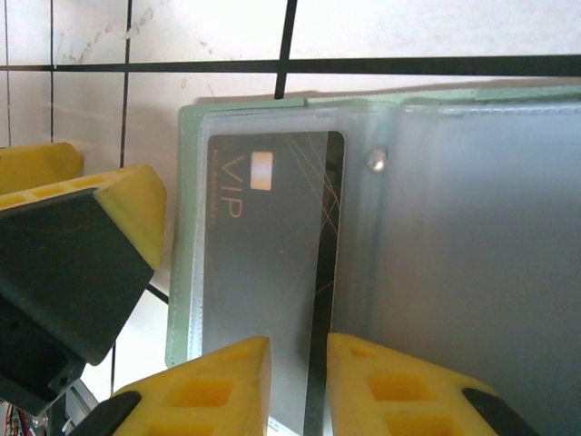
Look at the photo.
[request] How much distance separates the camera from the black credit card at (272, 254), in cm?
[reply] 11.4 cm.
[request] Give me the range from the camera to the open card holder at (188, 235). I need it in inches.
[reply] 5.7 in.
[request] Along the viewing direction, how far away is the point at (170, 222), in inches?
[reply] 6.1 in.
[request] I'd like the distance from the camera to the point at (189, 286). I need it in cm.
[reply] 14.7 cm.
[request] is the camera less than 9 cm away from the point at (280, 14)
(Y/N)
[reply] N.
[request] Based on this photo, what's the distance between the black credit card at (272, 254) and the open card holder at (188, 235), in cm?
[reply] 4.8 cm.
